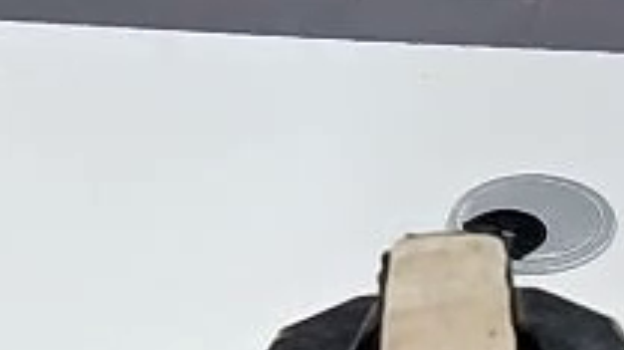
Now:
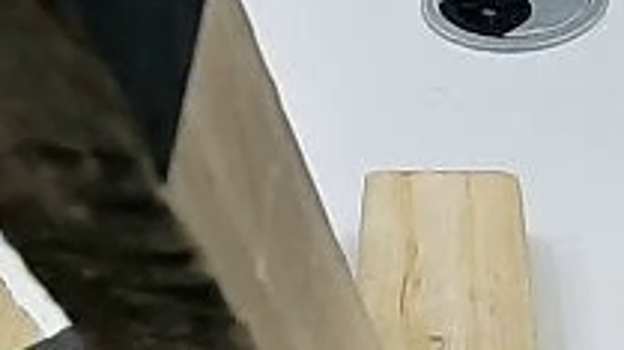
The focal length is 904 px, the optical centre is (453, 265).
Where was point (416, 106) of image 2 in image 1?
hidden
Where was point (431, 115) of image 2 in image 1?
hidden
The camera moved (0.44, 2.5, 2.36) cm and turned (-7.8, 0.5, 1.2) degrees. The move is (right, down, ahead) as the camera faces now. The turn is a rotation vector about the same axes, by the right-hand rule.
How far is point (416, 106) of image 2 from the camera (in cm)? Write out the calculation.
In image 1: hidden, so can't triangulate
Depth ≈ 25.5 cm
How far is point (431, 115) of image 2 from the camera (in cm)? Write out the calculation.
In image 1: hidden, so can't triangulate
Depth ≈ 25.2 cm
